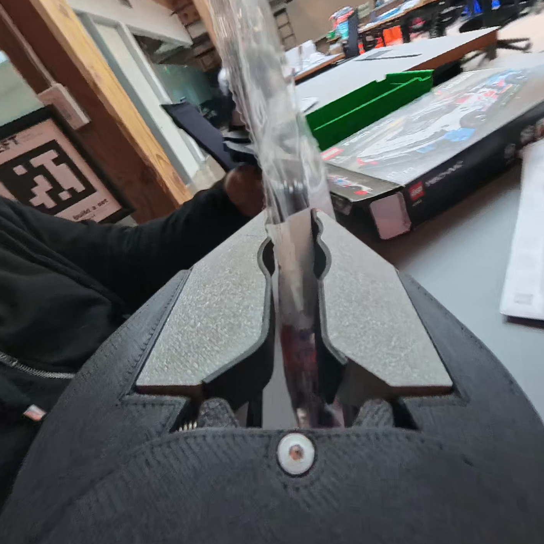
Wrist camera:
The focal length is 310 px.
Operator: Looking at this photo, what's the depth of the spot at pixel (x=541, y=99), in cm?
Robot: 36.3 cm
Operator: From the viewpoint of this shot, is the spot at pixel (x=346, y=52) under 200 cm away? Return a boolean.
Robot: false
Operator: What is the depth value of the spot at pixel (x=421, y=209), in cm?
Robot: 37.8 cm
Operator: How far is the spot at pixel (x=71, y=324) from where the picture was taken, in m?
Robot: 0.412 m
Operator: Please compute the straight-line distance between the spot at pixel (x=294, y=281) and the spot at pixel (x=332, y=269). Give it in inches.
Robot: 1.2 in
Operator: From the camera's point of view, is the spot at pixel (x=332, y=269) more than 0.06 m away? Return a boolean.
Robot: true
